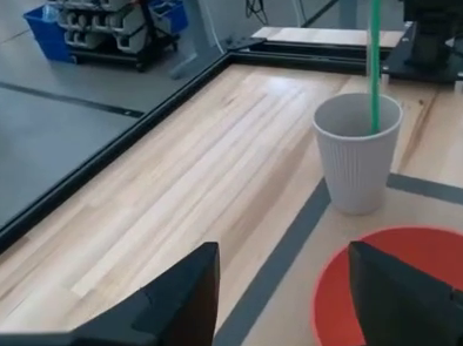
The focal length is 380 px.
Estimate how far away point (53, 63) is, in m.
3.558
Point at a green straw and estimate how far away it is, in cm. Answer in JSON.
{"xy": [375, 102], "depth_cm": 35.2}
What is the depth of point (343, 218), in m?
0.412
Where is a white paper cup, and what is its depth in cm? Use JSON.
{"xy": [357, 151], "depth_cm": 34.4}
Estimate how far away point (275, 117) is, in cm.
58.6
